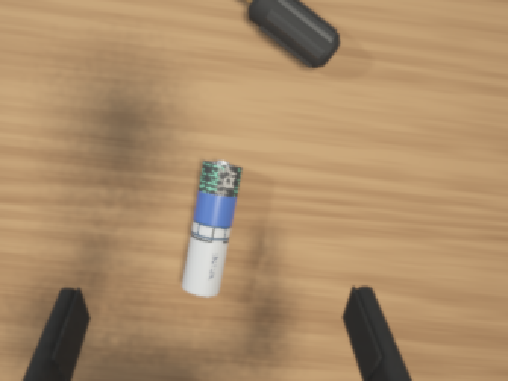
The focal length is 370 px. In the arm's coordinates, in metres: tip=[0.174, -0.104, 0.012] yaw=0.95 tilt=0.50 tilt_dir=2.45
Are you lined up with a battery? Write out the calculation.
Battery: pixel (211, 228)
Going straight down, the gripper lands at: (209, 236)
Offset right in the image ≈ 0.001 m
Offset up in the image ≈ 0.004 m
Image right, in the arm's axes = (cos(yaw), sin(yaw)) = (cos(0.95), sin(0.95)) = (0.582, 0.813)
Image up, in the arm's axes = (-sin(yaw), cos(yaw)) = (-0.813, 0.582)
Move = offset right × image right + offset up × image up = 0.001 × (0.582, 0.813) + 0.004 × (-0.813, 0.582) = (-0.003, 0.003) m
Target = tip + move = (0.174, -0.104) + (-0.003, 0.003) = (0.171, -0.101) m
Length of the move = √((-0.003)² + 0.003²) = 0.004 m
Lined up (within 0.02 m)? 0.004 < 0.02, so yes
